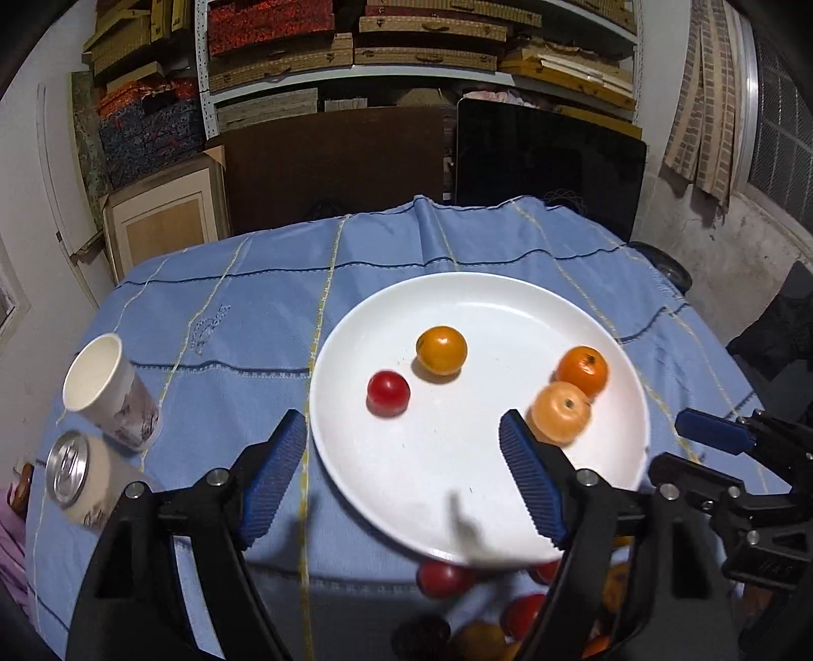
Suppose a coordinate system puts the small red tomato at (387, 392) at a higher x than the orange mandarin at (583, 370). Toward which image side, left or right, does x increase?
Left
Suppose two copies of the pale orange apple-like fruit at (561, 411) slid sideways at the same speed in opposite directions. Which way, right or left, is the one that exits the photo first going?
Right
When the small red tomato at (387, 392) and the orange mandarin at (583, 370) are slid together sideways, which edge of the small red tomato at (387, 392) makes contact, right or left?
Right
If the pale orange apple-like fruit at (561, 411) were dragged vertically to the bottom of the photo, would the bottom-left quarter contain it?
No
